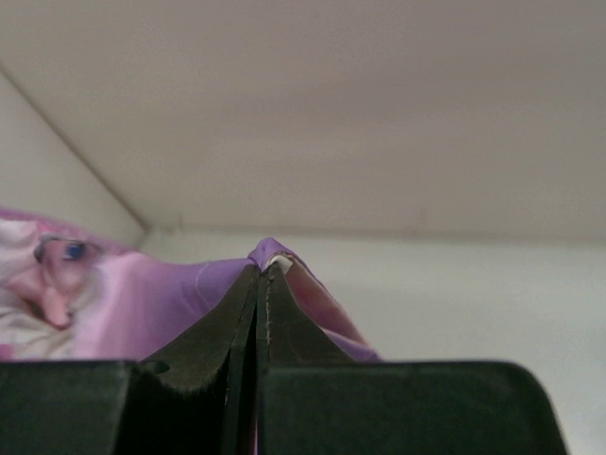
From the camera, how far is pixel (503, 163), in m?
0.584 m, roughly.
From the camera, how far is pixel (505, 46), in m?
0.471 m, roughly.
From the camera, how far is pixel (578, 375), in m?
0.524 m, roughly.
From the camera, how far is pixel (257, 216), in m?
0.854 m, roughly.
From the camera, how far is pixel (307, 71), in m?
0.574 m, roughly.
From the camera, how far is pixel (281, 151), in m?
0.702 m, roughly.
